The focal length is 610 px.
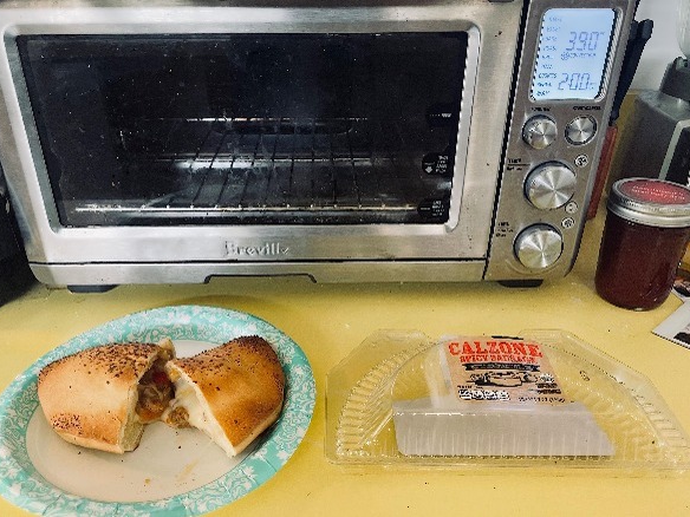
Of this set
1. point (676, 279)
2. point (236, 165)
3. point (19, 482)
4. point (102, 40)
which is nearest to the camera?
point (19, 482)

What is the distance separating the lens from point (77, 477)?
1.73 feet

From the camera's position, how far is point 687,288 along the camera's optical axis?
0.80 meters

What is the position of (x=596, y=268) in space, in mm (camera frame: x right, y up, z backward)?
(329, -13, -820)

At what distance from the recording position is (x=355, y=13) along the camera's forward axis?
1.89 ft

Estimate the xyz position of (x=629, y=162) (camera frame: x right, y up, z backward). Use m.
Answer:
(0.43, 0.15, -0.94)

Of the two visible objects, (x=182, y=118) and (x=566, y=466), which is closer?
(x=566, y=466)

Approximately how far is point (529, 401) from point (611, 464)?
0.08 meters

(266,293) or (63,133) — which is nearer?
(63,133)

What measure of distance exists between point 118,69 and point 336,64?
22 cm

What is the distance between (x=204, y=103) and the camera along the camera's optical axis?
0.63m

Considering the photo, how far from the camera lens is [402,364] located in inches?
24.0

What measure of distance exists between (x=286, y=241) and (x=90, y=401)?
27 centimetres

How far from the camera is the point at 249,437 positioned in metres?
0.54

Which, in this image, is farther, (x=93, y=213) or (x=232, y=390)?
(x=93, y=213)

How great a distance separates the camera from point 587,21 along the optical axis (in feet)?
1.94

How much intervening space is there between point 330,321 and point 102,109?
0.35 m

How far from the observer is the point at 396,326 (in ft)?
2.40

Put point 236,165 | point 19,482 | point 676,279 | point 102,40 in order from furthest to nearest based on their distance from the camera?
point 676,279 → point 236,165 → point 102,40 → point 19,482

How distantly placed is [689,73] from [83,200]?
781mm

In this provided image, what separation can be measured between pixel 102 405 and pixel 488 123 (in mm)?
463

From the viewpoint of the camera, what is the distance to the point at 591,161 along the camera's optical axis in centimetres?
66

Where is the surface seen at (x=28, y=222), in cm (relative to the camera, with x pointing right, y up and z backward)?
(-35, 4, -67)
